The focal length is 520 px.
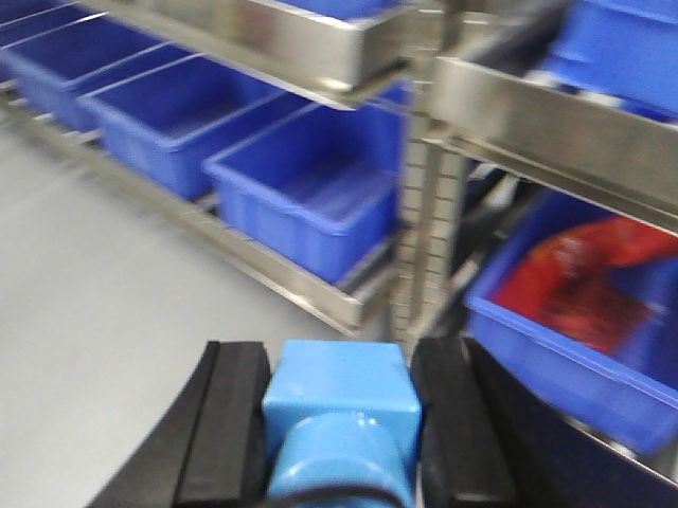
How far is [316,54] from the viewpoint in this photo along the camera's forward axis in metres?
0.695

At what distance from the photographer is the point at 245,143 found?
1114 millimetres

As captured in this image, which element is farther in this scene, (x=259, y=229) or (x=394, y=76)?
(x=259, y=229)

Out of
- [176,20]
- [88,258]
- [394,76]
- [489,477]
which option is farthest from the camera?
[88,258]

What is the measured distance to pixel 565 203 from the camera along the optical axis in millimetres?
1064

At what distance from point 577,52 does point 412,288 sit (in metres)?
0.605

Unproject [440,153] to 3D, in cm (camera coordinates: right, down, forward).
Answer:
(16.1, -12.9, 82.5)

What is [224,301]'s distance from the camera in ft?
4.989

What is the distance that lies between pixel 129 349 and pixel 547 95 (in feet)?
4.094

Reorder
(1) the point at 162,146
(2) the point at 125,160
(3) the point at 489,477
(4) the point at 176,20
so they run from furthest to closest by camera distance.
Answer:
(2) the point at 125,160 → (1) the point at 162,146 → (4) the point at 176,20 → (3) the point at 489,477

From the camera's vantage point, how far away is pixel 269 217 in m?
1.024

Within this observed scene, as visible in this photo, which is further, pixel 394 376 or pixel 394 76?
pixel 394 76

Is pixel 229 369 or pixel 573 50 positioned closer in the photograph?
pixel 229 369

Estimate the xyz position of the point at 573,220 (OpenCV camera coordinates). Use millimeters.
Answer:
(503, -34, 1129)

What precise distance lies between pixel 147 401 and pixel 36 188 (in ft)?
3.341

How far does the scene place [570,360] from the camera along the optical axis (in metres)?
0.828

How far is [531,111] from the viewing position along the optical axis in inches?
23.47

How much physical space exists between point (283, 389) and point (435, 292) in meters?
0.941

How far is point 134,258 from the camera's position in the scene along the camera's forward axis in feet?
5.412

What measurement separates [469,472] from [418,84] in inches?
26.85

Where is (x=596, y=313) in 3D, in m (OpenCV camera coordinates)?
(0.499, 0.149, 1.021)

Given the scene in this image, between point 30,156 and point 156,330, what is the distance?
1050 millimetres

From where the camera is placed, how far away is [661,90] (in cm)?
47.1
